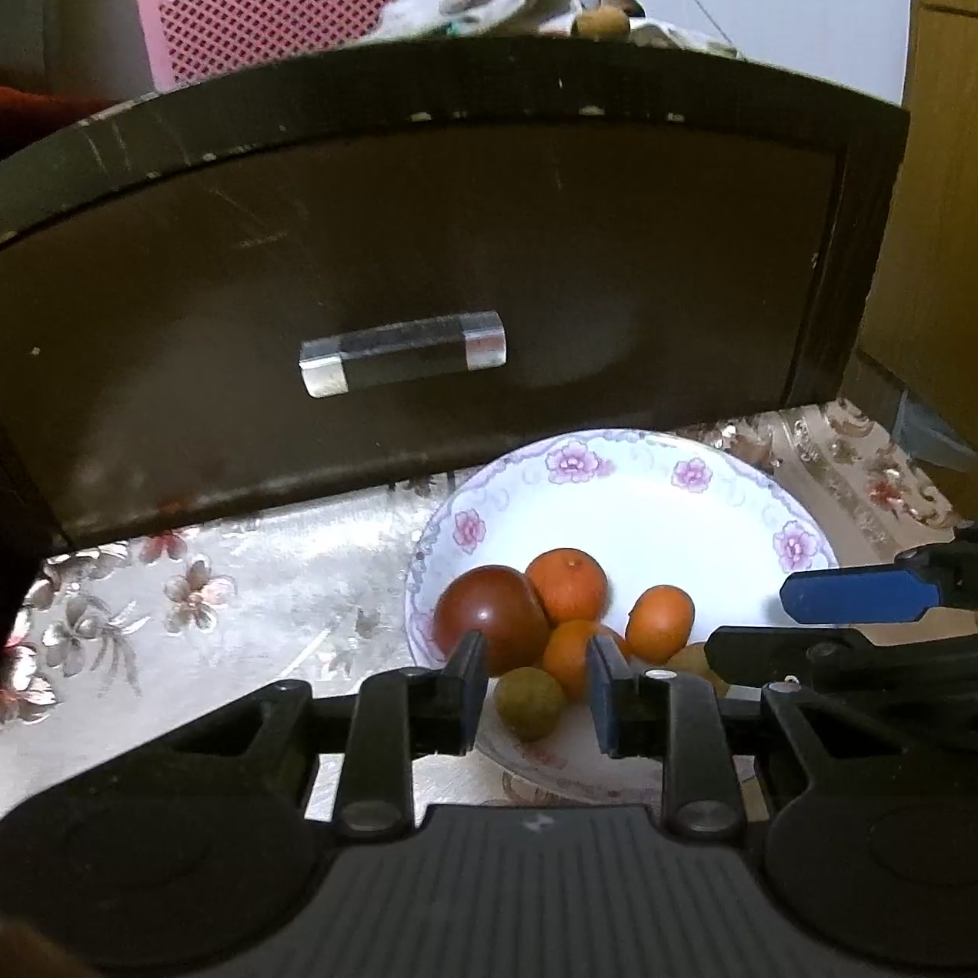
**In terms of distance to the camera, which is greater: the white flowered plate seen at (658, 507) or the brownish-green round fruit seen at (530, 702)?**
the white flowered plate

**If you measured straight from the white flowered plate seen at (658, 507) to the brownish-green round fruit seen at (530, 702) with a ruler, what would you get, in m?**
0.126 m

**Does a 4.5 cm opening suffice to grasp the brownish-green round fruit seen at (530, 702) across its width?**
yes

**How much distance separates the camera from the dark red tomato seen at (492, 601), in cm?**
19.7 cm

